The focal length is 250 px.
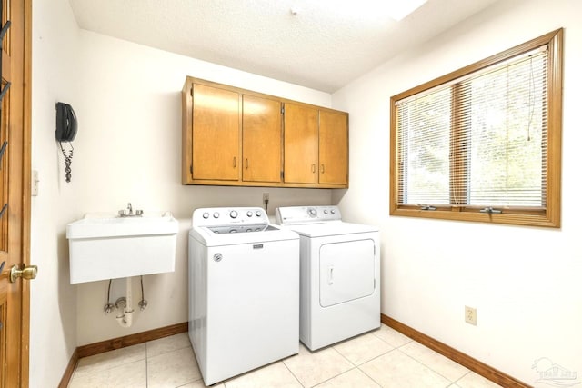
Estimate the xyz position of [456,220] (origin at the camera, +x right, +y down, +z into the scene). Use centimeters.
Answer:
(120, 19, 184)

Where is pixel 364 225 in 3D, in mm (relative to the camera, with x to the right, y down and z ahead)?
(674, 293, 2328)

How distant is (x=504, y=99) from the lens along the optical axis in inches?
63.8

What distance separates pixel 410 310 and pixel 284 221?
133cm

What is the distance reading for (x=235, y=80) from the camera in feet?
8.12

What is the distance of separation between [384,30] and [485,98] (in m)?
0.87

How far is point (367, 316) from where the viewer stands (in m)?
2.18

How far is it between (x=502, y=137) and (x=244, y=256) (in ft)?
6.04

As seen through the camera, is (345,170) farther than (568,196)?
Yes

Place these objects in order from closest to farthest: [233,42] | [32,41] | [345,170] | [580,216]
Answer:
[32,41], [580,216], [233,42], [345,170]

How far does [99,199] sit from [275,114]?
5.18 ft

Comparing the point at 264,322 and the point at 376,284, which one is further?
the point at 376,284

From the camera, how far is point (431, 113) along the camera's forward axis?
2.04m

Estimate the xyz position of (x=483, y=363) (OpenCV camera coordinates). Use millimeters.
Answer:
(1274, 1120, 1674)

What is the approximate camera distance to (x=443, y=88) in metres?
1.94

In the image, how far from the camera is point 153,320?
2113mm

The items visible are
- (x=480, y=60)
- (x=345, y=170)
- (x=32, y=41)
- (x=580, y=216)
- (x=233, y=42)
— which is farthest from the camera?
(x=345, y=170)

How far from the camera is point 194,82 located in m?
1.95

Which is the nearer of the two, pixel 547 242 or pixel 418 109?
pixel 547 242

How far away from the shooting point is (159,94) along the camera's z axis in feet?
7.08

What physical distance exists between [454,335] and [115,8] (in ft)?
10.8

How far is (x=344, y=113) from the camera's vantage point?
2.73 metres

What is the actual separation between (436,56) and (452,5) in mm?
360
